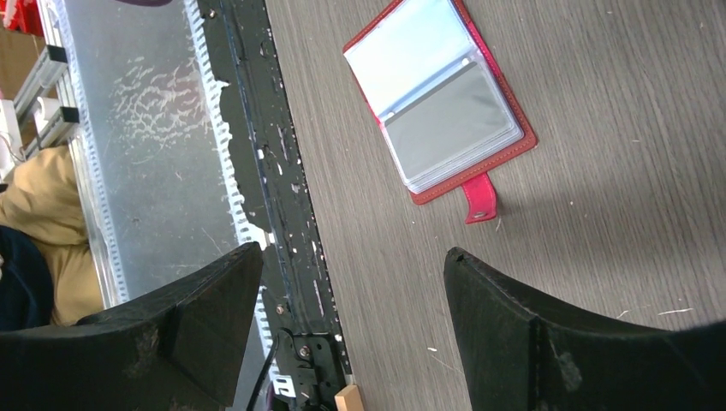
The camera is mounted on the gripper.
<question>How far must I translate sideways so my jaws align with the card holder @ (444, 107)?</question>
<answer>right by 0.068 m</answer>
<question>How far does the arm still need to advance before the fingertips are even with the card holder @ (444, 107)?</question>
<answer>~0.153 m</answer>
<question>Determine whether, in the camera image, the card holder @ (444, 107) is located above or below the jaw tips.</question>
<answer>above</answer>
